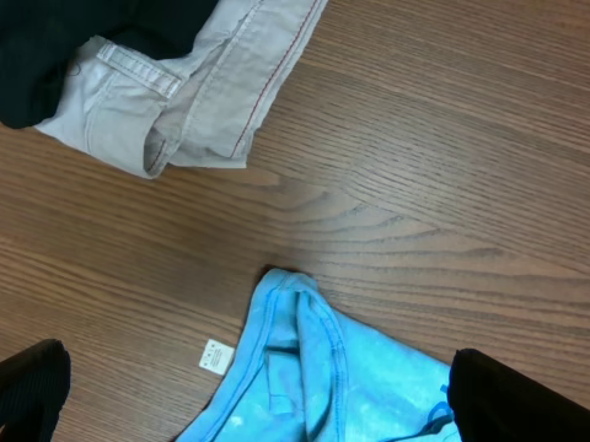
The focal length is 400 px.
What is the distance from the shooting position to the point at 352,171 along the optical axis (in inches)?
12.59

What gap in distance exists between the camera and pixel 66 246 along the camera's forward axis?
12.37 inches

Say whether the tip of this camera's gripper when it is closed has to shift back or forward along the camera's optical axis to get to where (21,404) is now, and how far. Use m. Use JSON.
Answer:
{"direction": "back", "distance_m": 0.021}

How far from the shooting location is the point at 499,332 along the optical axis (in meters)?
0.337

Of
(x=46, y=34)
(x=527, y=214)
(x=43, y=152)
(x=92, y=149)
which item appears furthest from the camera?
(x=527, y=214)

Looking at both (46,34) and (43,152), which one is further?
(43,152)

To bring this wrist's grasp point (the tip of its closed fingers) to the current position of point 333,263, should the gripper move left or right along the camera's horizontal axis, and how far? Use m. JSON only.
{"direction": "right", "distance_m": 0.039}

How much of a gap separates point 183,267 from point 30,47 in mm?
189

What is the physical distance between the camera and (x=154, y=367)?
327 millimetres

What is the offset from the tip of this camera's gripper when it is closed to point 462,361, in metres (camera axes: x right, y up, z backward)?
(0.047, 0.001, 0.000)

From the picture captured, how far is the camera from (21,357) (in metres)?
0.076

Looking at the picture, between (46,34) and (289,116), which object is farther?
(289,116)

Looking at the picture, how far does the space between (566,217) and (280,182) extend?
227 millimetres

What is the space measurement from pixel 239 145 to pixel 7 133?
217mm

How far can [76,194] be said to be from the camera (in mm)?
311

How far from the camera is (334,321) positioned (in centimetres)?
31.5

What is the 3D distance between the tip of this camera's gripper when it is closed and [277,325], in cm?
23.3

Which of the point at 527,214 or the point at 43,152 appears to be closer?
the point at 43,152

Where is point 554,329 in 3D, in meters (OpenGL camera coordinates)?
(0.210, -0.088, -0.339)

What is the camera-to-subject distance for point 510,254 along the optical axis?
33.2cm

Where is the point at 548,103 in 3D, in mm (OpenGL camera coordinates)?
(195, 90, -322)

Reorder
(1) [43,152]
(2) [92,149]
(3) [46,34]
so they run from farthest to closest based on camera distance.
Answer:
1. (1) [43,152]
2. (2) [92,149]
3. (3) [46,34]

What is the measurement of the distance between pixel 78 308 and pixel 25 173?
12.0 centimetres

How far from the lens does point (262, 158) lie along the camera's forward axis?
31.5 centimetres

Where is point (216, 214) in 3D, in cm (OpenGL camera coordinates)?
(-6.3, 0.5, -31.7)

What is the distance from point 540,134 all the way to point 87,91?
32.4cm

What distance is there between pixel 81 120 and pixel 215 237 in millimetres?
137
